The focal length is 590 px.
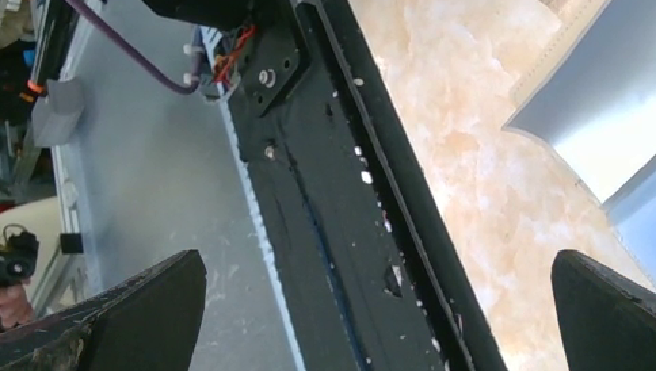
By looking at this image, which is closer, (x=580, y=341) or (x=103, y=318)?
(x=103, y=318)

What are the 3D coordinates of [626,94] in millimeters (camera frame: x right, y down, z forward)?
(116, -36, 216)

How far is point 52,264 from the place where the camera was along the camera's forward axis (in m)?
0.789

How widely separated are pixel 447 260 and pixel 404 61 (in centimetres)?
11.6

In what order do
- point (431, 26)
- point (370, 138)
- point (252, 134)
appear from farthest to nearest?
point (252, 134), point (370, 138), point (431, 26)

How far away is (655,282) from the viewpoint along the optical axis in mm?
210

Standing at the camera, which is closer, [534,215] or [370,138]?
[534,215]

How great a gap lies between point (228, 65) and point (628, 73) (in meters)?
0.333

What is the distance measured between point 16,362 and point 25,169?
3676mm

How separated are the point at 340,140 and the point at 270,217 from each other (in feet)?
0.295

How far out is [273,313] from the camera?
431 millimetres

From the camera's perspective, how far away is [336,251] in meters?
0.379

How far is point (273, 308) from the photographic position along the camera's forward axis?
1.414 feet

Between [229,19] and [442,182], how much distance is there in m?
0.226

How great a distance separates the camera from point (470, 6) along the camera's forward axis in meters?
0.297

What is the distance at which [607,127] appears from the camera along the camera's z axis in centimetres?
22.3

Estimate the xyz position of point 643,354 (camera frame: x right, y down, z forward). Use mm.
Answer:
(52, 28, 92)

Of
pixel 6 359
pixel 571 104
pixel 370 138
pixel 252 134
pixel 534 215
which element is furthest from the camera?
pixel 252 134

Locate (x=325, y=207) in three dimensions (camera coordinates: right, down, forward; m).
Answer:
(0.000, 0.015, 0.389)

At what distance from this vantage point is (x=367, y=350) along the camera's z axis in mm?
353

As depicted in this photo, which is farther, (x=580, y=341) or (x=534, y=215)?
(x=534, y=215)

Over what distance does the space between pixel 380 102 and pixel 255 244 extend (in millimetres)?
157

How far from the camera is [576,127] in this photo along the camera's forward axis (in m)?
0.231
